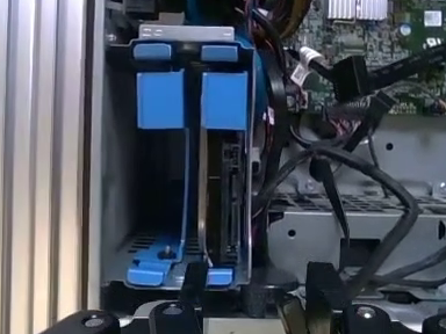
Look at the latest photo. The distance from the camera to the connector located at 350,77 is 15.3 cm.
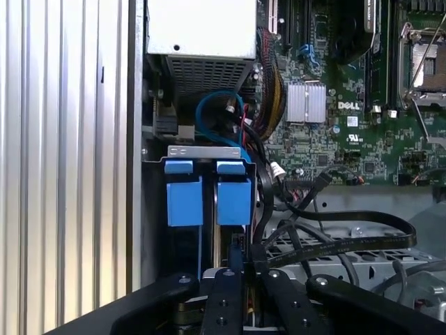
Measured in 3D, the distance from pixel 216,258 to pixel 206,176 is 5.2 cm.
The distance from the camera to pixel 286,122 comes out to 30.8 cm.
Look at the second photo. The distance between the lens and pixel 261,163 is 21.3 cm.
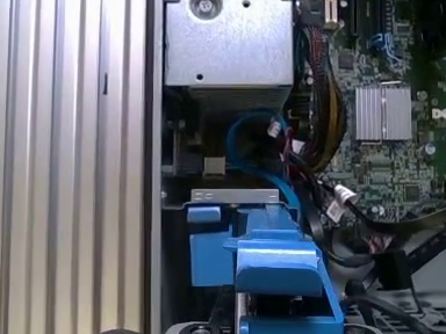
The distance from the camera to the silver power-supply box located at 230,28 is 22.3 cm.
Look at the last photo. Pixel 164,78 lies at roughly 22.4 cm from the camera.
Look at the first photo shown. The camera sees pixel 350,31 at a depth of 34.0 cm.
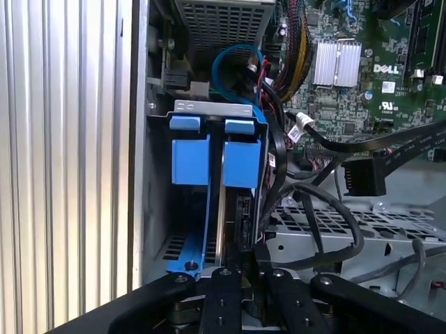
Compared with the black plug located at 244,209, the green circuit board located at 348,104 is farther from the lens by 12.0 cm.
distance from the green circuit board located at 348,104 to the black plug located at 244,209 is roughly 19.2 cm
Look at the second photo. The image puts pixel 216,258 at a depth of 17.4 cm.
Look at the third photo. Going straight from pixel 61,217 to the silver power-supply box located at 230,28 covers 24.1 cm.
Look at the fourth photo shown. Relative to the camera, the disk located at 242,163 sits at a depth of 15.8 cm.
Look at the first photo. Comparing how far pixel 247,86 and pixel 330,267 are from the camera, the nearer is pixel 330,267.
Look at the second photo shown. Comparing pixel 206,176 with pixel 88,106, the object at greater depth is pixel 88,106.
